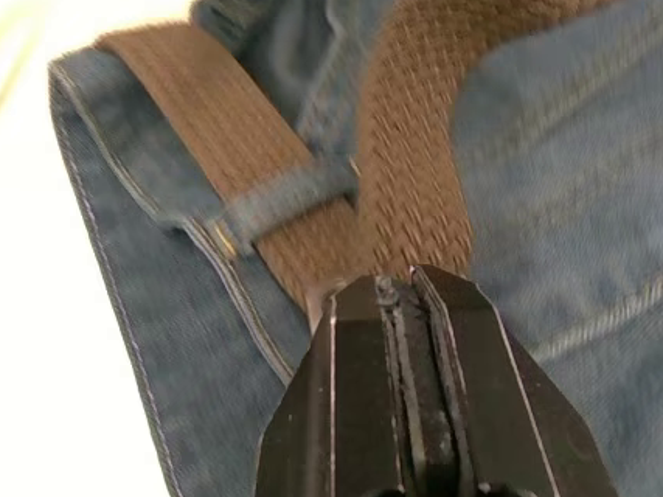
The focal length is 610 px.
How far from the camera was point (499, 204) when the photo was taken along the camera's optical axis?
0.580 feet

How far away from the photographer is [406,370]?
0.068 metres

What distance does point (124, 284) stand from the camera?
20.7cm

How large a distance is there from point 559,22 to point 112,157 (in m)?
0.161

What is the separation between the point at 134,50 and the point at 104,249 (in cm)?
7.1

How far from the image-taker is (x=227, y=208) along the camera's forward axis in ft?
0.636

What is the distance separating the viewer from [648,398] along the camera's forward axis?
0.138 metres

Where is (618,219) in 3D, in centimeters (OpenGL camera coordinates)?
(7.9, 0.8, -16.1)

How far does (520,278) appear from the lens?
164 mm

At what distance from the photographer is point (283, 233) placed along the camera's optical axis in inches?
7.42

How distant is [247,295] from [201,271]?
0.026 meters

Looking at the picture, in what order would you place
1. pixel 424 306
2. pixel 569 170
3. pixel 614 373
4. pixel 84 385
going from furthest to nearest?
pixel 84 385
pixel 569 170
pixel 614 373
pixel 424 306

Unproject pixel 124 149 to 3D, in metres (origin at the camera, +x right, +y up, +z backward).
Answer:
(-0.075, 0.036, -0.224)

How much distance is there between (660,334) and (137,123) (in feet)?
0.605

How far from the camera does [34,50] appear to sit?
13.15 inches

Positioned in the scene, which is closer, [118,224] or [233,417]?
[233,417]

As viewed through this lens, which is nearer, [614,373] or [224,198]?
[614,373]

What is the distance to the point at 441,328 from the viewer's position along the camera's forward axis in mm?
71

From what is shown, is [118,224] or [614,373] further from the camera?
[118,224]

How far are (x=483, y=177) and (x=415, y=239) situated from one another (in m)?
0.081

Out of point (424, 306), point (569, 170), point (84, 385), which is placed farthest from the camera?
point (84, 385)

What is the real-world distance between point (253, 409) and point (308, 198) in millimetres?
65

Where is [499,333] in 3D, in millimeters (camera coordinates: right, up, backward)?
(19, -10, -70)
